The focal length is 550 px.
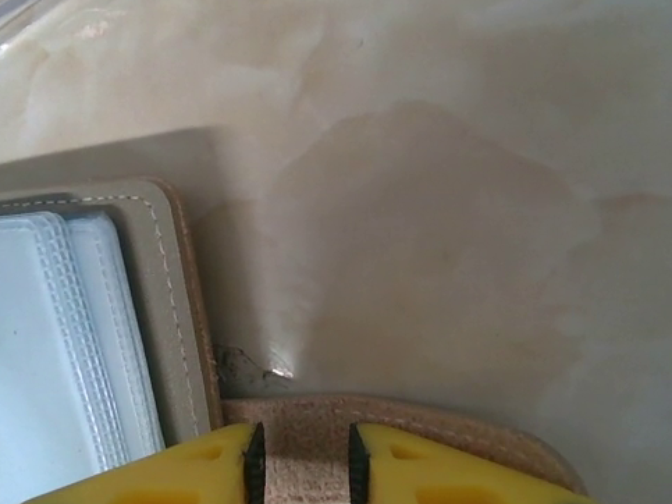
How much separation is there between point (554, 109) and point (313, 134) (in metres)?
0.034

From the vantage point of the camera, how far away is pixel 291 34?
0.082 meters

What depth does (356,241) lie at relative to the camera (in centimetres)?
8.7

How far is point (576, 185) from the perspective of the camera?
7.5 centimetres

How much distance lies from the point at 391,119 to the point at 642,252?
0.126ft

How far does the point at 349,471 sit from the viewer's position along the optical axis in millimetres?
93

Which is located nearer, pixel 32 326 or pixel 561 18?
pixel 561 18

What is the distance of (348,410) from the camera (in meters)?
0.093

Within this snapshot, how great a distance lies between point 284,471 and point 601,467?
0.171 ft

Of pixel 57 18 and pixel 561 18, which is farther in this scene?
pixel 57 18

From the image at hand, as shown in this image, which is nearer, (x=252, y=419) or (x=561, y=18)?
(x=561, y=18)

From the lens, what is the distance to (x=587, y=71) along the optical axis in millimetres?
71

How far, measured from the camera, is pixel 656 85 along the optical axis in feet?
0.228

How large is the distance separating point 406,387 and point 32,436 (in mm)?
73

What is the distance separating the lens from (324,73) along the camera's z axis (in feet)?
0.269

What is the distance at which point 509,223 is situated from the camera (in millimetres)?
79

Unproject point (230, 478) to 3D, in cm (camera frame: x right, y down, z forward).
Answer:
(-1.4, 2.9, 7.0)

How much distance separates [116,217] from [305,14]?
4.5cm

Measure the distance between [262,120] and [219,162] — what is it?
0.011 meters

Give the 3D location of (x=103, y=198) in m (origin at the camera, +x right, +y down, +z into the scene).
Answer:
(-0.040, -0.009, 0.092)

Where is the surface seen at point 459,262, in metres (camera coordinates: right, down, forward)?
(0.018, 0.002, 0.083)
